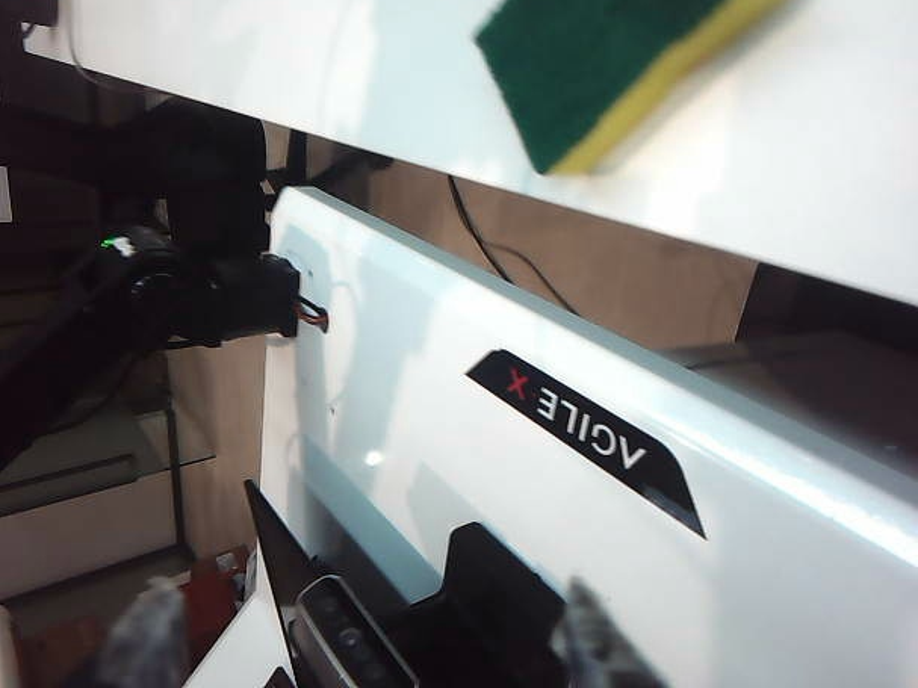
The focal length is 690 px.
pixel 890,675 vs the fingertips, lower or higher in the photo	lower
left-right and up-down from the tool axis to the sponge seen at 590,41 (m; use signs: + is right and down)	[0.057, -0.039]
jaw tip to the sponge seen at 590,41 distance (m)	0.209
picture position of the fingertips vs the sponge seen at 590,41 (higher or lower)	lower
